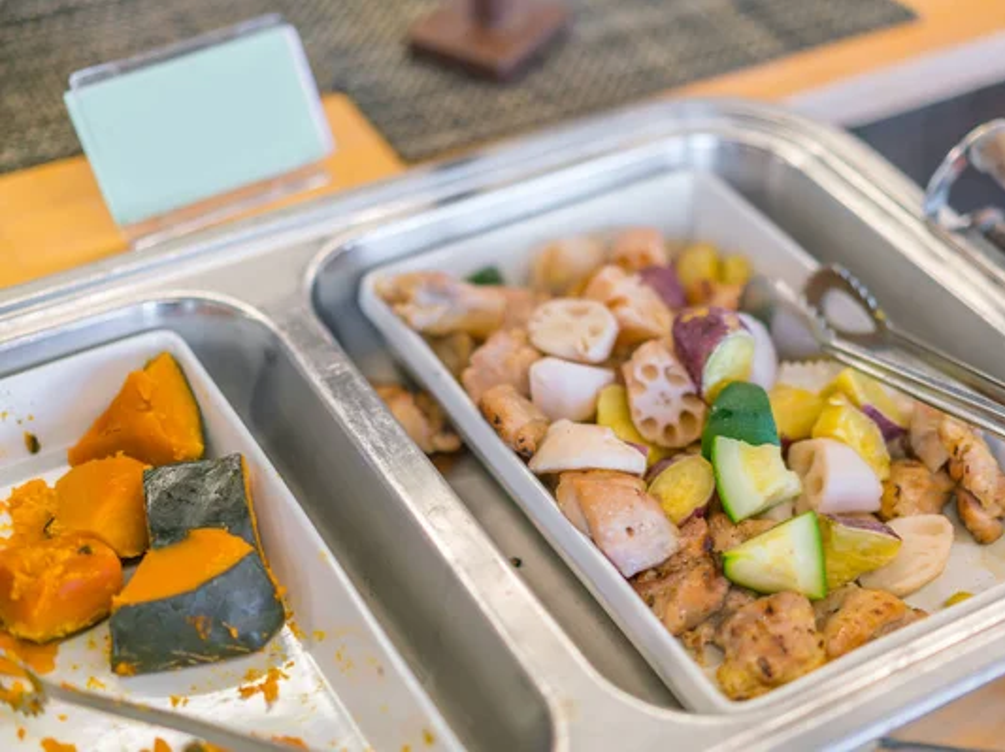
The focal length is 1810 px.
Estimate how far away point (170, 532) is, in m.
0.633
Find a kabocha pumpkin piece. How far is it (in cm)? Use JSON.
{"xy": [195, 605], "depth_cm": 61.1}
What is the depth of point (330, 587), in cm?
62.6
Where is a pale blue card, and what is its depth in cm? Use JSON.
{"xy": [198, 121], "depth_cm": 76.8}
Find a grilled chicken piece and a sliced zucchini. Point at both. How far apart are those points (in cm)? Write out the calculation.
Grilled chicken piece: at (444, 304), depth ≈ 71.9 cm
Sliced zucchini: at (781, 560), depth ≈ 62.6 cm
Difference in the image plane ≈ 15.4 cm
Depth difference = 71.9 - 62.6 = 9.3 cm
Distance = √(difference in the image plane² + depth difference²) = √(15.4² + 9.3²) = 18.0 cm
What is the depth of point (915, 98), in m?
0.908
